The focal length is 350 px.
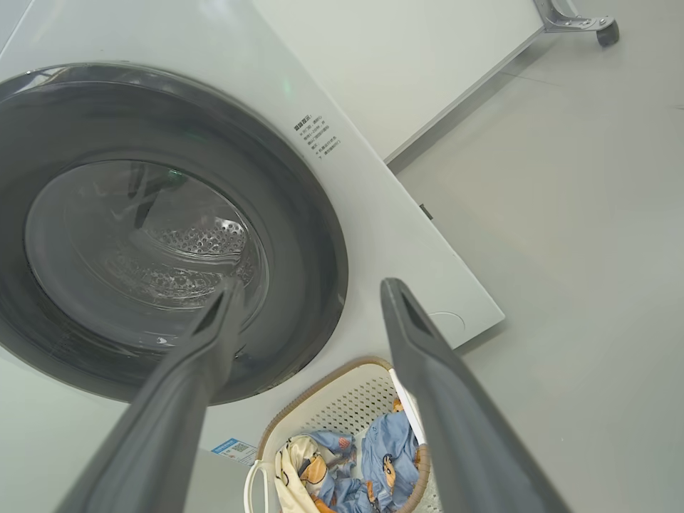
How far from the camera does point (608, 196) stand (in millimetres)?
621

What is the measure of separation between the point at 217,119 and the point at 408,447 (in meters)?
0.463

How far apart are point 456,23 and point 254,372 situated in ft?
3.114

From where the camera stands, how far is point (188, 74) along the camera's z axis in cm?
31.9

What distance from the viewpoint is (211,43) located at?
312mm

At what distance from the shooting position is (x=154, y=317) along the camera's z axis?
0.485m

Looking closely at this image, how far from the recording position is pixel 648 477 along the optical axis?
0.368 meters

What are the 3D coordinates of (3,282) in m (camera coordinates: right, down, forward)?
(-0.414, 0.030, 0.371)

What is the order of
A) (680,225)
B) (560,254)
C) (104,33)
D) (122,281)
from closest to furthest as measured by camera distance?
(104,33)
(122,281)
(680,225)
(560,254)

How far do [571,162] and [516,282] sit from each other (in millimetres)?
279

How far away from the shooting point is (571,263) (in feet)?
1.921

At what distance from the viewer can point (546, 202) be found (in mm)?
696

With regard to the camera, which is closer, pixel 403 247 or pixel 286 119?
pixel 286 119

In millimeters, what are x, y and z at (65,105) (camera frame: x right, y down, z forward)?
(-242, -134, 284)

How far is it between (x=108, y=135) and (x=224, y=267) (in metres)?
0.215

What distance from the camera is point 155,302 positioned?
1.571ft

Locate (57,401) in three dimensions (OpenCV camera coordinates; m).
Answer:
(-0.923, 0.469, 0.982)

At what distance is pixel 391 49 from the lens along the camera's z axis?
3.012 feet

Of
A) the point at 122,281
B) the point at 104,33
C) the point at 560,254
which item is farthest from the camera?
the point at 560,254

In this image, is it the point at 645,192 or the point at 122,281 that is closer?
the point at 122,281

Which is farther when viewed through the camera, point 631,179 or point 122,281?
point 631,179

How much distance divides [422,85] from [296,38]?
0.348 metres

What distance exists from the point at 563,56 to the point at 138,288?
3.650 feet
